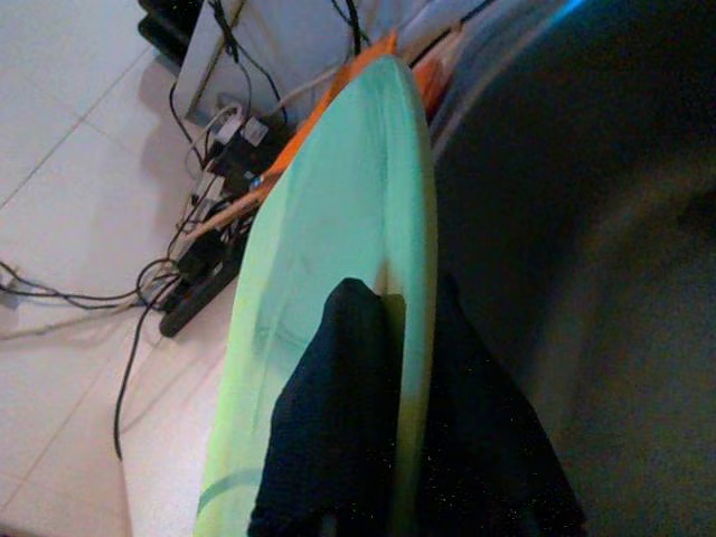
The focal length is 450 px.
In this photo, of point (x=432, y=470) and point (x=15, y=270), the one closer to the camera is point (x=432, y=470).
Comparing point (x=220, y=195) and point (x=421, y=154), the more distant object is point (x=220, y=195).
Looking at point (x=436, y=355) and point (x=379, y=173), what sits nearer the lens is point (x=436, y=355).
